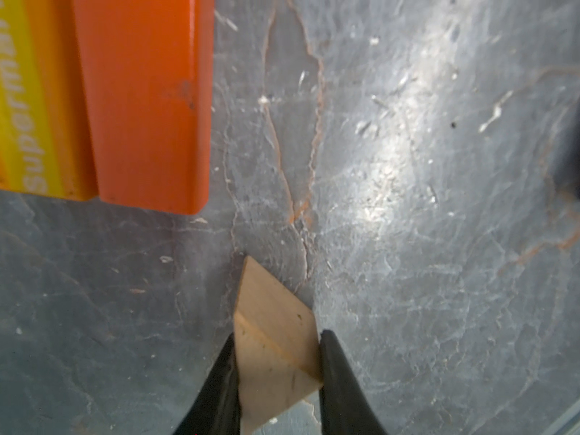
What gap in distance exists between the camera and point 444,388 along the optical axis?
0.429ft

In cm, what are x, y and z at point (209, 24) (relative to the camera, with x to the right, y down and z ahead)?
(-2.1, -4.7, 6.1)

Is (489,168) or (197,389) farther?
(197,389)

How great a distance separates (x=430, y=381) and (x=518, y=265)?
0.07 metres

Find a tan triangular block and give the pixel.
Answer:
(269, 317)

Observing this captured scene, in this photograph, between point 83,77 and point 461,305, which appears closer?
point 83,77

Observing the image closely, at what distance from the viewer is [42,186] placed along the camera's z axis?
6.9cm

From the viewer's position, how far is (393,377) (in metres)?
0.13

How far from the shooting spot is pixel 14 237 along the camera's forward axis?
91mm

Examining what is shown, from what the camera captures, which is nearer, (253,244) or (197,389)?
(253,244)

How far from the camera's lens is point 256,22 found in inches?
2.58

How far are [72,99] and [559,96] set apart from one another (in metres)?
0.14

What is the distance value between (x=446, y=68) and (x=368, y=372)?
125 mm

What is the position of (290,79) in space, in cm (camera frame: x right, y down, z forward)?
(0.0, -3.9, 7.1)

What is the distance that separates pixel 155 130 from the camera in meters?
0.06

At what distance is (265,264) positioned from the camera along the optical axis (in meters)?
0.10

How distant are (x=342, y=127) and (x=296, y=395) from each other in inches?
3.32

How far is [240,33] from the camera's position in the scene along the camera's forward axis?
2.61 inches
